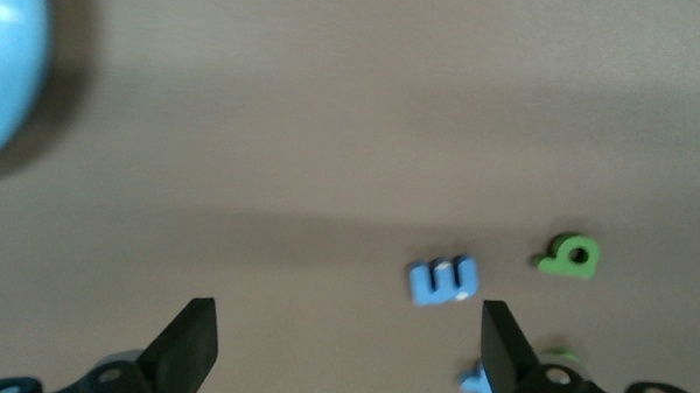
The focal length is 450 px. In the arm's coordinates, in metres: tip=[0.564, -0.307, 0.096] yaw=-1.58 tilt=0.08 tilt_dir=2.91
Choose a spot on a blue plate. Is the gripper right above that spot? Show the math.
Blue plate: pixel (25, 4)
Where the gripper would land: (362, 236)
Gap right in the image ≈ -0.158 m
Gap up in the image ≈ 0.127 m
Image right, in the arm's axes = (cos(yaw), sin(yaw)) = (cos(-1.58), sin(-1.58)) = (-0.009, -1.000)
Image up, in the arm's axes = (-sin(yaw), cos(yaw)) = (1.000, -0.009)
Move = gap right · image right + gap up · image up = -0.158 · (-0.009, -1.000) + 0.127 · (1.000, -0.009) = (0.128, 0.157) m
Target = tip + move = (0.564, -0.307) + (0.128, 0.157) = (0.692, -0.150) m
Length of the move = √(0.128² + 0.157²) = 0.203 m
Lined up (within 0.02 m)? 0.203 ≥ 0.02, so no
